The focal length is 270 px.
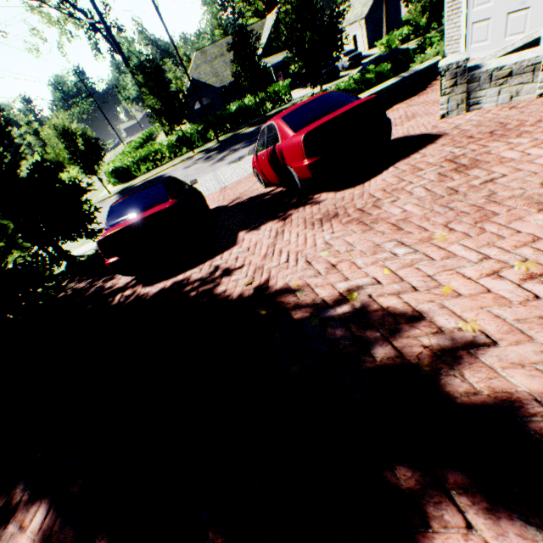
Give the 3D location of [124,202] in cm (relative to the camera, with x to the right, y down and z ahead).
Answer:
(-311, -146, 574)

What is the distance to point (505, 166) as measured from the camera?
3.41 metres

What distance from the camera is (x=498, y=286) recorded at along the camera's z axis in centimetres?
224

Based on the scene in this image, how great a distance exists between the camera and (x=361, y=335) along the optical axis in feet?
7.77

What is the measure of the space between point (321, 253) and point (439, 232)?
1322 millimetres

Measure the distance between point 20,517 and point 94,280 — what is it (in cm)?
652

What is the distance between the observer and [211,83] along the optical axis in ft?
107

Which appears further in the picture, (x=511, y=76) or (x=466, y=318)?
(x=511, y=76)

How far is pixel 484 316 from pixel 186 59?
83.0 meters

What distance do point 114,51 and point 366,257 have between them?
3426 cm

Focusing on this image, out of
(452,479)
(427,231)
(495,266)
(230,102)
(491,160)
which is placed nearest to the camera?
(452,479)

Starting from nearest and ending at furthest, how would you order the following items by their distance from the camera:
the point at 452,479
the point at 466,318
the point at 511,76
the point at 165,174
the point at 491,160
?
the point at 452,479
the point at 466,318
the point at 491,160
the point at 511,76
the point at 165,174

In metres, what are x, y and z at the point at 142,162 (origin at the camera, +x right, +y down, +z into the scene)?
(-11.96, -10.08, 25.09)

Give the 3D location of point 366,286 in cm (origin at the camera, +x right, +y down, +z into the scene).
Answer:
(97, 15, 278)

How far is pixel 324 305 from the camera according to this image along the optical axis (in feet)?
9.18

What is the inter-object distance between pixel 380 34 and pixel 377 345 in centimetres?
4685

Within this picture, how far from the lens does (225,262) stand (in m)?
4.70

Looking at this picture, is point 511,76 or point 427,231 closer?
point 427,231

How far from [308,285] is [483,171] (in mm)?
2754

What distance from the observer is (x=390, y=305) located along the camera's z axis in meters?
2.49

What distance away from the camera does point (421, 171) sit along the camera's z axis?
4094 mm

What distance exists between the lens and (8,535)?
7.32 ft

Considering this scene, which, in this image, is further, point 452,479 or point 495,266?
point 495,266
